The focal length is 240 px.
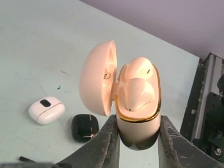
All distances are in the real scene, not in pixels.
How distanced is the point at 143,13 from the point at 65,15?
9.52 inches

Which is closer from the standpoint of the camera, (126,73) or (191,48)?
(126,73)

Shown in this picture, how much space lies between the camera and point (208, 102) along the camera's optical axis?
0.542 m

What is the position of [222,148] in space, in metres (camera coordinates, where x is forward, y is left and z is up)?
(0.444, -0.218, -0.128)

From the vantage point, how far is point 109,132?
11.3 cm

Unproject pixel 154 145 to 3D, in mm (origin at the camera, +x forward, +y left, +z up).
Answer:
(429, -78, -113)

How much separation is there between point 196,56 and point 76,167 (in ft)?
2.290

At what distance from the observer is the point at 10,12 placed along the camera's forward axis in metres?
0.633

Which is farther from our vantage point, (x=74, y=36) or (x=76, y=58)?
(x=74, y=36)

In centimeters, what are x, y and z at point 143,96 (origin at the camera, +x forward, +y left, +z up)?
(11.1, -1.5, -0.6)

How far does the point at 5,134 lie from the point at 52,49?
0.778 feet

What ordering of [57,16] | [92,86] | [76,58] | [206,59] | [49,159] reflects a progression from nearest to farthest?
[92,86], [49,159], [76,58], [57,16], [206,59]

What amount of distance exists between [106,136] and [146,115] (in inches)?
0.81

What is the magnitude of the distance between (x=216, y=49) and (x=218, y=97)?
0.742 ft

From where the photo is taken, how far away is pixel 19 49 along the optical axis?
0.537 metres

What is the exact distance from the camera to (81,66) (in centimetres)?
54.5

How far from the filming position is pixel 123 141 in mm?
123

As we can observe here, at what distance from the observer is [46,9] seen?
68.5cm

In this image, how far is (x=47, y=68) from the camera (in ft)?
1.684

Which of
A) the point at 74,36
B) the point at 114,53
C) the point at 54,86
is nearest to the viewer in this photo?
the point at 114,53

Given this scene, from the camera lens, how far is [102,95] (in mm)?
112

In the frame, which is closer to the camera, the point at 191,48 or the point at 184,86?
the point at 184,86

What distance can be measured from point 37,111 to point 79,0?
529 millimetres
